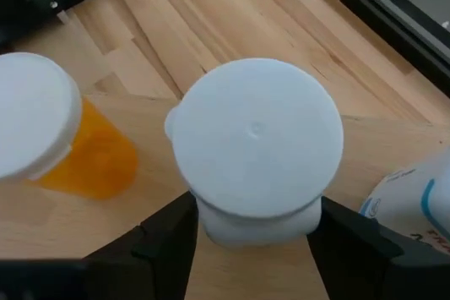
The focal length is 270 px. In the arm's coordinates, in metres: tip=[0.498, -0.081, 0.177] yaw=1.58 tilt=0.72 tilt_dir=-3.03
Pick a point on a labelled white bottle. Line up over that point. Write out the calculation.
Labelled white bottle: pixel (441, 203)
Going straight down, the gripper lands at: (254, 199)
Gap right in the image ≈ 0.055 m
Gap up in the image ≈ -0.007 m
Image right, in the arm's axes = (cos(yaw), sin(yaw)) = (cos(1.58), sin(1.58)) = (-0.009, 1.000)
Image up, in the arm's axes = (-sin(yaw), cos(yaw)) = (-1.000, -0.009)
Move = gap right × image right + gap up × image up = 0.055 × (-0.009, 1.000) + (-0.007) × (-1.000, -0.009) = (0.007, 0.055) m
New position = tip + move = (0.498, -0.081) + (0.007, 0.055) = (0.505, -0.026) m
Distance to move = √(0.007² + 0.055²) = 0.055 m
Already lined up (within 0.02 m)? 0.055 ≥ 0.02, so no
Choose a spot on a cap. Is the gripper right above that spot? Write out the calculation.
Cap: pixel (255, 139)
Going straight down, the gripper lands at: (254, 199)
Gap right in the image ≈ 0.000 m
Gap up in the image ≈ 0.004 m
Image right, in the arm's axes = (cos(yaw), sin(yaw)) = (cos(1.58), sin(1.58)) = (-0.009, 1.000)
Image up, in the arm's axes = (-sin(yaw), cos(yaw)) = (-1.000, -0.009)
Move = gap right × image right + gap up × image up = 0.000 × (-0.009, 1.000) + 0.004 × (-1.000, -0.009) = (-0.004, 0.000) m
New position = tip + move = (0.498, -0.081) + (-0.004, 0.000) = (0.494, -0.081) m
Distance to move = √((-0.004)² + 0.000²) = 0.004 m
Lined up (within 0.02 m)? 0.004 < 0.02, so yes
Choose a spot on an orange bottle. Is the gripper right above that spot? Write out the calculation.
Orange bottle: pixel (86, 160)
Going straight down, the gripper lands at: (254, 199)
Gap right in the image ≈ -0.065 m
Gap up in the image ≈ 0.014 m
Image right, in the arm's axes = (cos(yaw), sin(yaw)) = (cos(1.58), sin(1.58)) = (-0.009, 1.000)
Image up, in the arm's axes = (-sin(yaw), cos(yaw)) = (-1.000, -0.009)
Move = gap right × image right + gap up × image up = -0.065 × (-0.009, 1.000) + 0.014 × (-1.000, -0.009) = (-0.013, -0.065) m
New position = tip + move = (0.498, -0.081) + (-0.013, -0.065) = (0.485, -0.146) m
Distance to move = √((-0.013)² + (-0.065)²) = 0.066 m
Lined up (within 0.02 m)? 0.066 ≥ 0.02, so no
